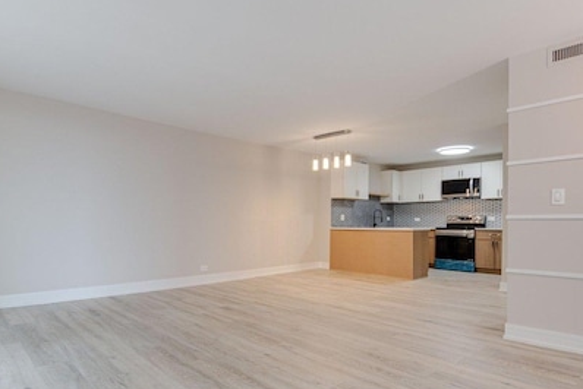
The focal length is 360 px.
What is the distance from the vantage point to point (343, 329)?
337cm

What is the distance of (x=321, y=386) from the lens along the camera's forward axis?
2147 millimetres

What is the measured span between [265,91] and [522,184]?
2755 millimetres

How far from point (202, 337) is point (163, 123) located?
11.8 feet

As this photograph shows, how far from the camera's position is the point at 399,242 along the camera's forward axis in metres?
6.85

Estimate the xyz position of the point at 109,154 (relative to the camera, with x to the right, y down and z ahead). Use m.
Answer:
(-2.56, -0.54, 4.90)

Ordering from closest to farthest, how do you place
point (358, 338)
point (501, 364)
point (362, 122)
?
point (501, 364), point (358, 338), point (362, 122)

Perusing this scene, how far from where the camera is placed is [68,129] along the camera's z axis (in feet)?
15.0

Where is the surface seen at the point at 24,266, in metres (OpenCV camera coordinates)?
(-3.24, 0.89, 4.05)

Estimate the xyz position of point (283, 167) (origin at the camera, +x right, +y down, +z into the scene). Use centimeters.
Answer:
(-21, -51, 745)

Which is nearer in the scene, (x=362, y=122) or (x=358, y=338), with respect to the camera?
(x=358, y=338)

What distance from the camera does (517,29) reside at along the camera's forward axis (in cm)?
307

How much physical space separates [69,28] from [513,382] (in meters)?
4.10

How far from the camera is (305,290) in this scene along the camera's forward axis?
5.39 m

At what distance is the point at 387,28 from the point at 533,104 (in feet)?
4.79

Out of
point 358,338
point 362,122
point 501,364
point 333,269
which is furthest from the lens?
point 333,269

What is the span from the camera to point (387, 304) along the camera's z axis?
175 inches

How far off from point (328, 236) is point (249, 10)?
5896mm

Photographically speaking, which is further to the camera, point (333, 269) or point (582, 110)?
point (333, 269)

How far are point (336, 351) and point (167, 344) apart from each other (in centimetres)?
139

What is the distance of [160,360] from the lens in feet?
8.10

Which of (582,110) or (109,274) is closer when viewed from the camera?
(582,110)

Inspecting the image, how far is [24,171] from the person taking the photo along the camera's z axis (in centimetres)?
416
